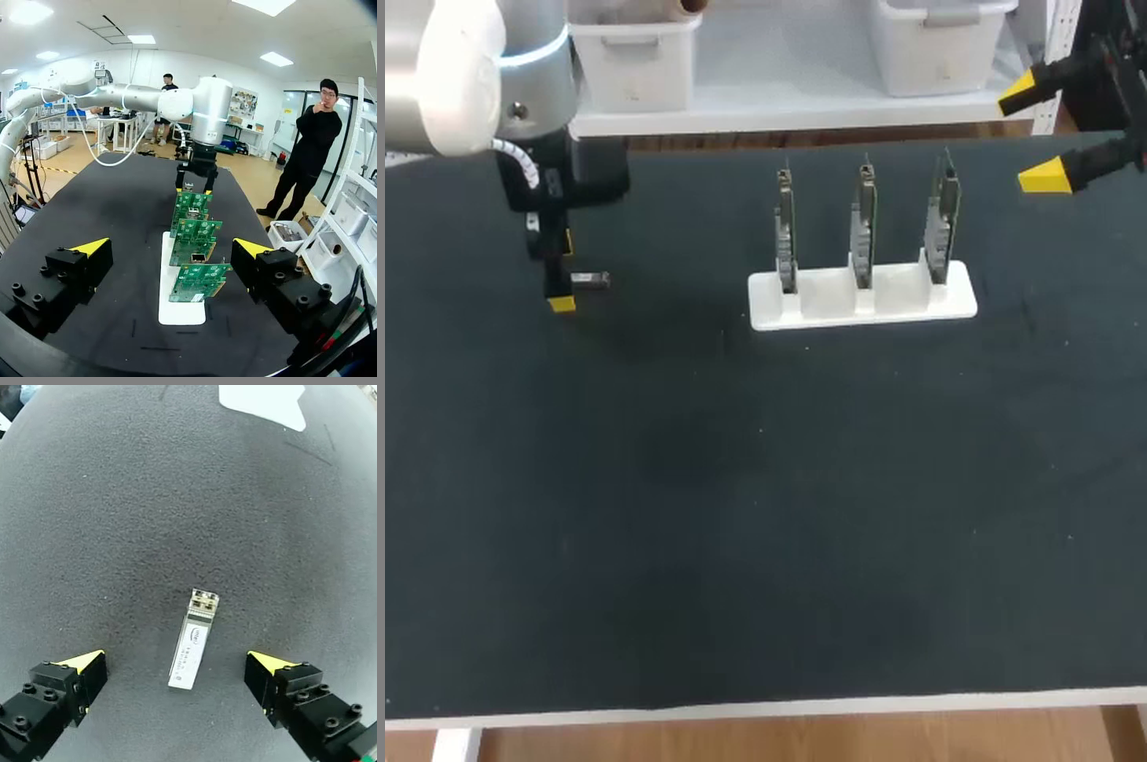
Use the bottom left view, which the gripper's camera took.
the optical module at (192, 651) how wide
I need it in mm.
about 14 mm
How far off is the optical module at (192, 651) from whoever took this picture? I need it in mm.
about 97 mm
